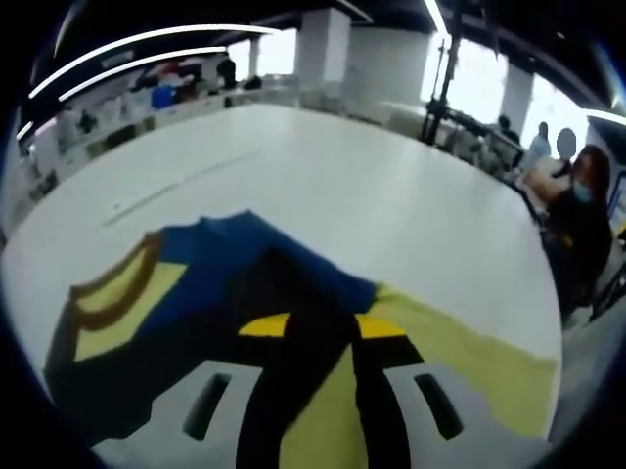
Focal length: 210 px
Q: is the spot at pixel 200,304 closer than 20 centimetres to the camera
A: yes
Q: Relative to the camera, is the spot at pixel 413,362 nearer than the blue garment at 261,251?
A: yes
Q: So how far is the blue garment at 261,251 from the yellow-green template mat at 470,362? Reply in plain English.
A: Best guess: 19.0 centimetres.
